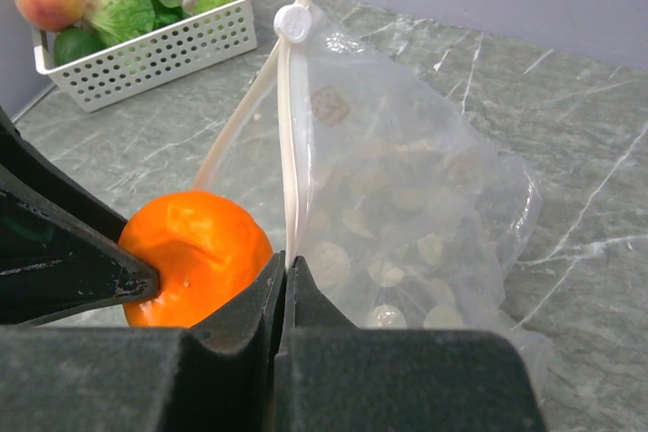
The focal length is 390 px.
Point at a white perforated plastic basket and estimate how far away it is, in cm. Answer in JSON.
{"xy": [114, 74], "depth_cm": 52.1}
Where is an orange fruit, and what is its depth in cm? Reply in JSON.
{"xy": [193, 234], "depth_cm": 16.8}
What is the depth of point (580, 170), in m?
0.426
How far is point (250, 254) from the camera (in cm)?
17.1
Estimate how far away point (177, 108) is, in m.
0.542
